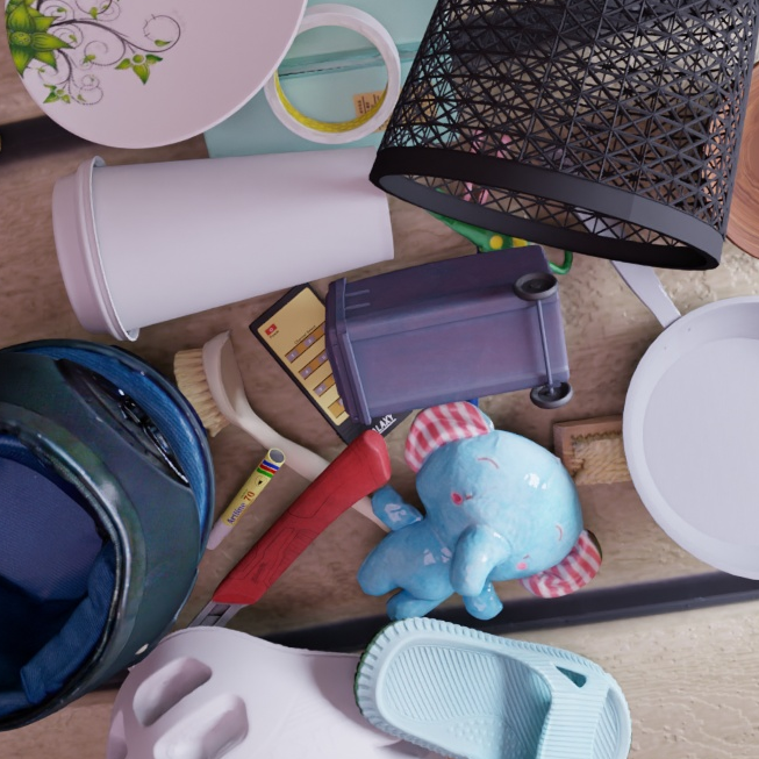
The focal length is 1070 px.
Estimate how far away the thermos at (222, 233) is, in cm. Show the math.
Opposite edges: (54, 248), (375, 156)
Actual size across the view ≈ 23.7 cm
Apparent size = √((375 − 54)² + (248 − 156)²) = 334 px
Depth = focal length × actual size / apparent size = 1070 × 23.7 / 334 = 75.9 cm
